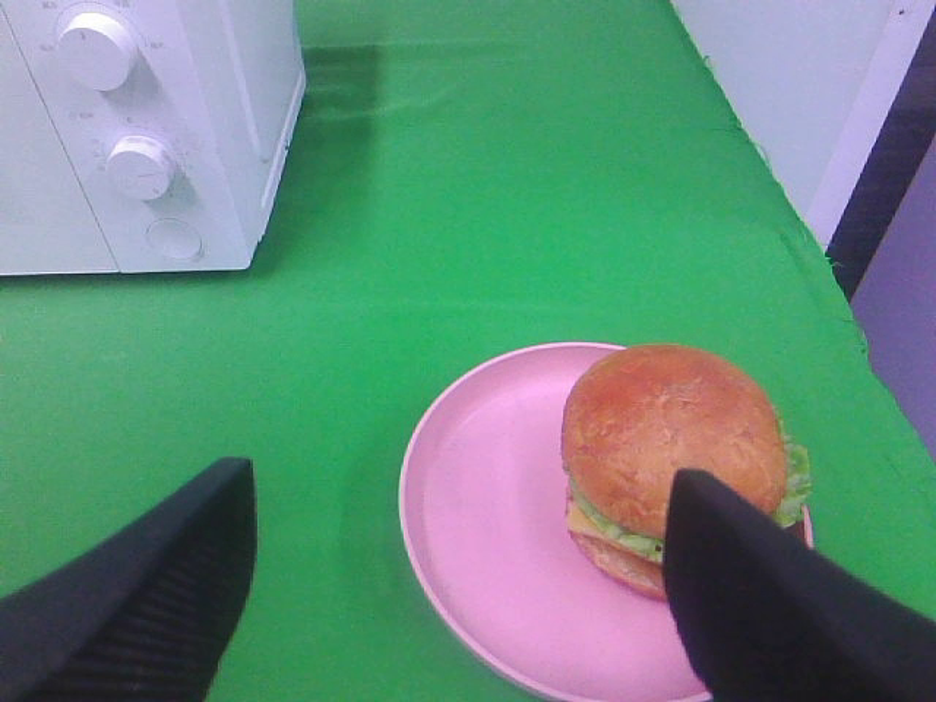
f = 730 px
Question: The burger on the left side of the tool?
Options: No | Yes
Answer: No

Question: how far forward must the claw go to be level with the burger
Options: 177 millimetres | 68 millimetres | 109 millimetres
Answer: 177 millimetres

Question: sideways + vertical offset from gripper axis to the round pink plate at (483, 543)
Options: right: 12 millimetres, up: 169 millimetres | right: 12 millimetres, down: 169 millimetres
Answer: right: 12 millimetres, down: 169 millimetres

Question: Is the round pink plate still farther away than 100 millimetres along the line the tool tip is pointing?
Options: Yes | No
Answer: Yes

